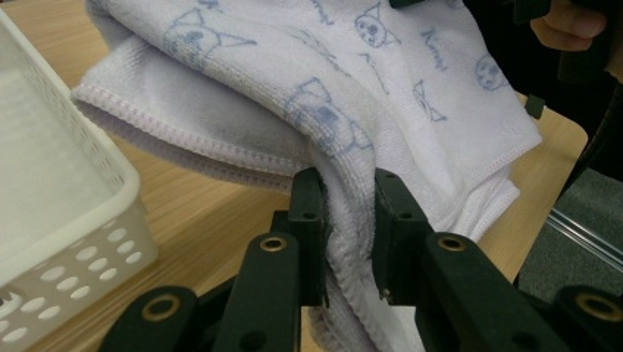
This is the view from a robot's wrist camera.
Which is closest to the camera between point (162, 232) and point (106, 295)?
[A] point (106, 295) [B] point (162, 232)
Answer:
[A]
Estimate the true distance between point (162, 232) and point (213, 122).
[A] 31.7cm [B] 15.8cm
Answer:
[B]
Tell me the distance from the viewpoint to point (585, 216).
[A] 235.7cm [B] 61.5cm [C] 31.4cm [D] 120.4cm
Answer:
[D]
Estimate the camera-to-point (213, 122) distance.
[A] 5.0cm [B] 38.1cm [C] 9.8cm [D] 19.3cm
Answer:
[C]
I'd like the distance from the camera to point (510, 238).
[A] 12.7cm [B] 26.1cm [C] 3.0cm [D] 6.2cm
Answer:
[B]
